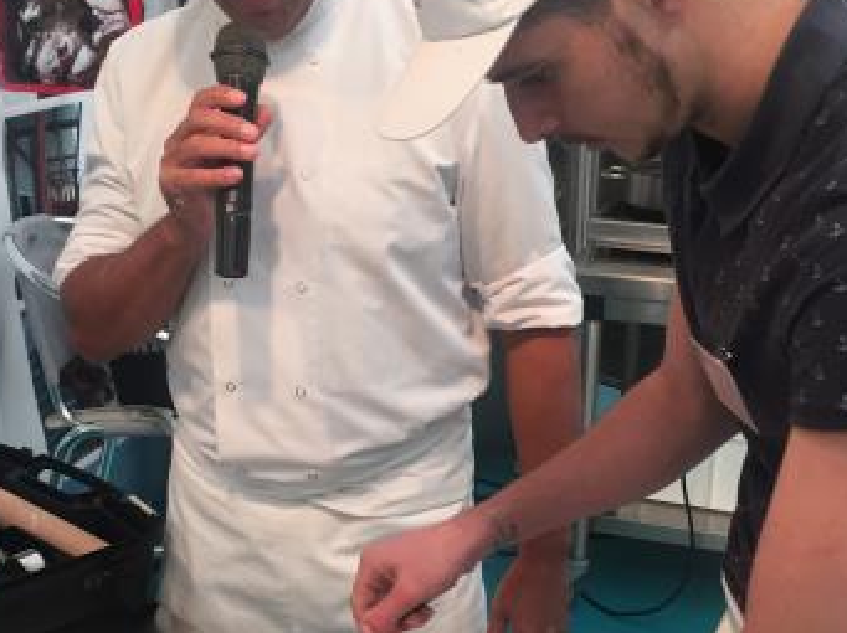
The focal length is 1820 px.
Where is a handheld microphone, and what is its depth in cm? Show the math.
Position in the image: (237, 197)
Opposite edges: (232, 276), (242, 28)
Apparent span = √((242 - 232)² + (276 - 28)²) = 248 px
Physical span ≈ 21.2 cm
Distance = focal length × physical span / apparent span = 1820 × 21.2 / 248 = 155.6 cm
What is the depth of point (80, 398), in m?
2.27
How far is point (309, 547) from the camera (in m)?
1.66
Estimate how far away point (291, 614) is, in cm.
168.6
